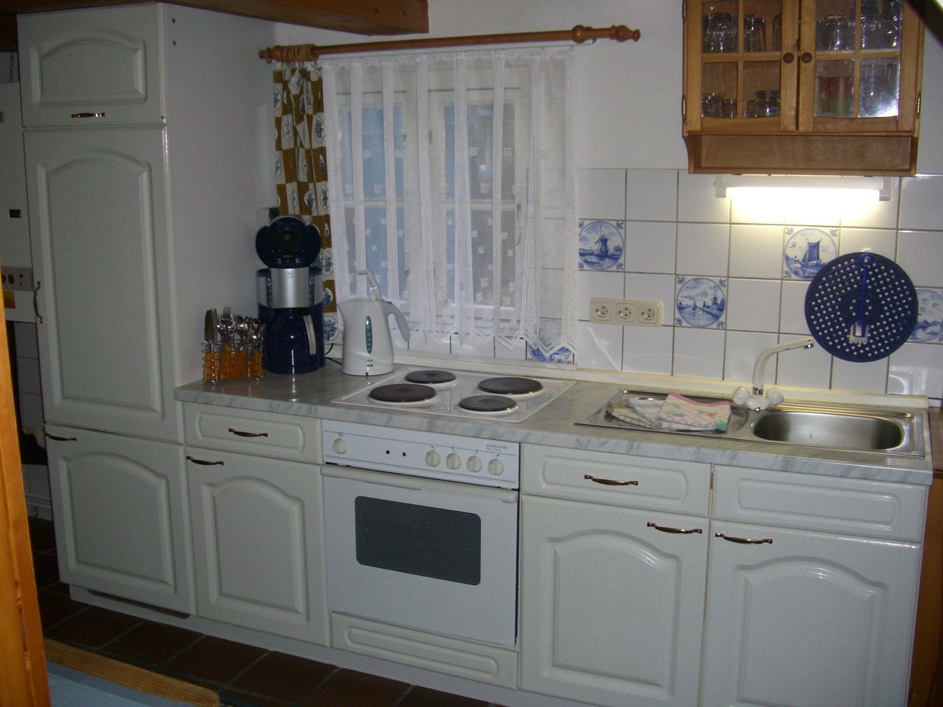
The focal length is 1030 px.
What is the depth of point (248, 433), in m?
3.02
